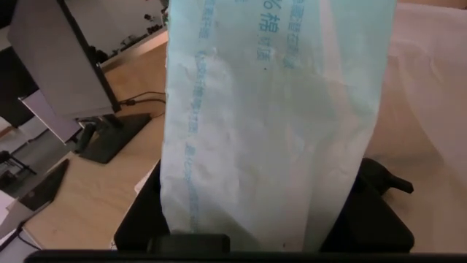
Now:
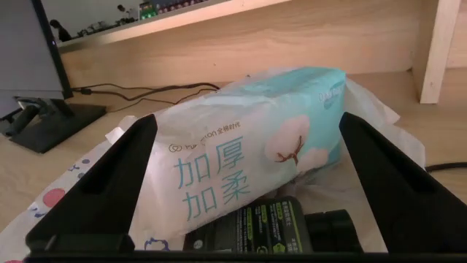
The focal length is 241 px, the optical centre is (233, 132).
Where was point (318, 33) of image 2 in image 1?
out of view
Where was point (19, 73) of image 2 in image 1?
[75, 98]
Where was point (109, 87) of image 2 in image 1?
[149, 95]
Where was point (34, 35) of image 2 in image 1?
[81, 62]
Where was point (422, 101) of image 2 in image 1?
out of view
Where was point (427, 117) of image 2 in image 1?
out of view
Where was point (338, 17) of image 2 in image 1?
out of view
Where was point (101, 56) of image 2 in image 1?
[136, 68]
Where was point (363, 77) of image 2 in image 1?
hidden
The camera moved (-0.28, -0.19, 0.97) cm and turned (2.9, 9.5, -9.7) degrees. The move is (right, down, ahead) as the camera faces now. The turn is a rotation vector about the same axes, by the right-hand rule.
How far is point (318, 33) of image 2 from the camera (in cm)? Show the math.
In image 1: out of view, so can't triangulate
Depth by eye ≈ 39.3 cm
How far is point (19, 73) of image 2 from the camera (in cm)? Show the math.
In image 1: (75, 98)
Lens distortion: small
Corrected for the turn = (75, 98) rotated by (-2.9, -9.5, 9.7) degrees = (21, 74)
Parallax in x = 21 - 19 = 2 px, too small to triangulate
Depth by eye ≈ 50.6 cm
